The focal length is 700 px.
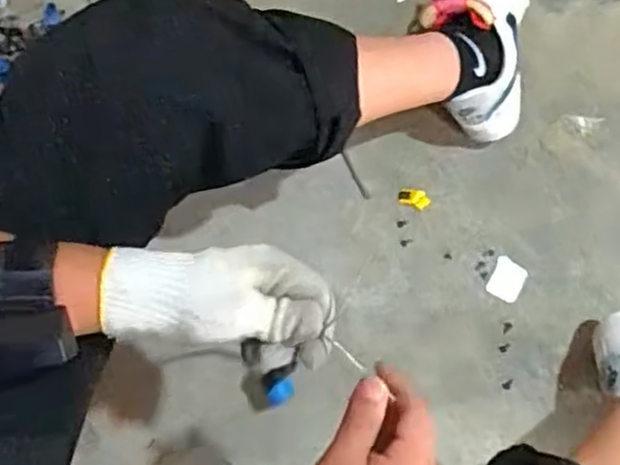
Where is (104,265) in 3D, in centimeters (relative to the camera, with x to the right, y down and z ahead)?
(-13.4, 2.1, 46.4)

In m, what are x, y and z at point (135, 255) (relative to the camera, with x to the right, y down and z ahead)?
(-0.115, 0.015, 0.468)

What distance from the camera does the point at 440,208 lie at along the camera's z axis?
0.867 m

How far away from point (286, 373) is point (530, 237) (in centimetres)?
34.8

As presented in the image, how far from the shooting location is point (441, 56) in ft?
2.491

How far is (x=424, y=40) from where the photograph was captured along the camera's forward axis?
0.769m

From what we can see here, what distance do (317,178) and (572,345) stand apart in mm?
375

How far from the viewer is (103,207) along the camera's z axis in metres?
0.683

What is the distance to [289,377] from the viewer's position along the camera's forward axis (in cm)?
77.5

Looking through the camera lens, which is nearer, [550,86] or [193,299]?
[193,299]

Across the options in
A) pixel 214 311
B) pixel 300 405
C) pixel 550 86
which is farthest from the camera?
pixel 550 86

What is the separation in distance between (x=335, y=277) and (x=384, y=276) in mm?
60

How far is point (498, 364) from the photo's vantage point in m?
0.829

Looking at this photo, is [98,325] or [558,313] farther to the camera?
[558,313]

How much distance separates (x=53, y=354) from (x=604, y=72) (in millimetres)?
782

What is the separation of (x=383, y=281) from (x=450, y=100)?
230 millimetres

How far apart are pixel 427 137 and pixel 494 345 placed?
27.4cm

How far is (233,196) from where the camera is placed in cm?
85.7

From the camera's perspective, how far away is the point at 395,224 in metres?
0.861

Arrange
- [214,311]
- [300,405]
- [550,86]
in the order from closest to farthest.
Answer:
[214,311], [300,405], [550,86]

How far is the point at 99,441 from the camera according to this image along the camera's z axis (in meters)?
0.809

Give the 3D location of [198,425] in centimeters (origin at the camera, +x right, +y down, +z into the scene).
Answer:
(-12.7, 22.1, 81.5)
